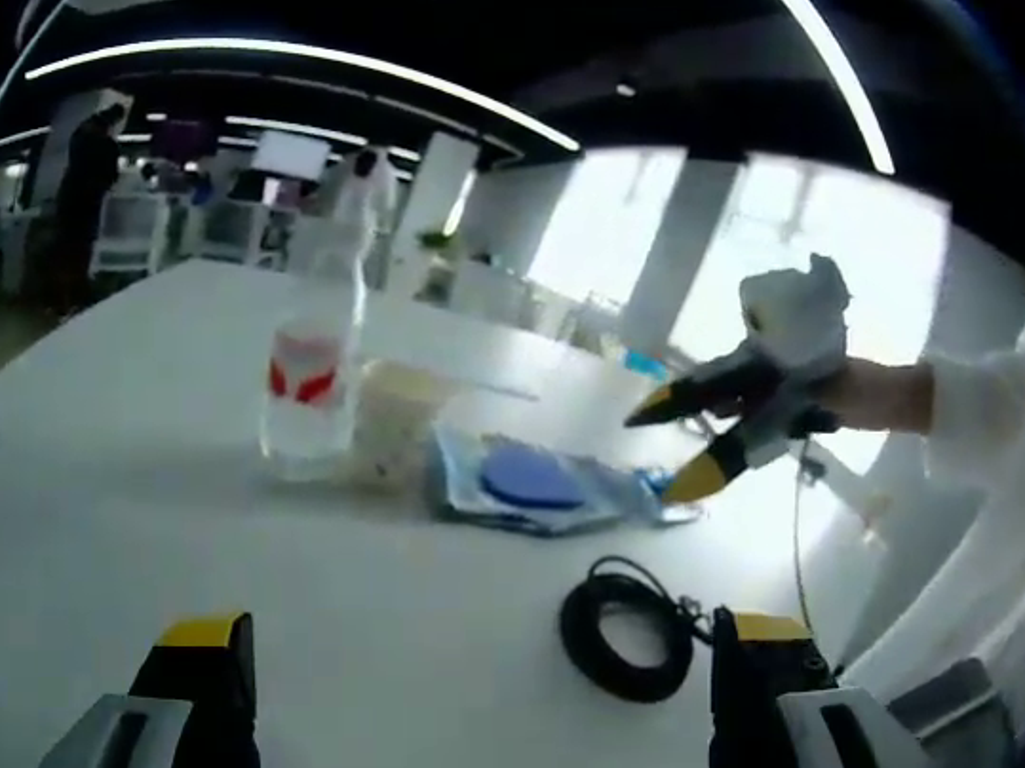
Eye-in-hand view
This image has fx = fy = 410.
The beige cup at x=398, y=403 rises 79 millimeters from the table.
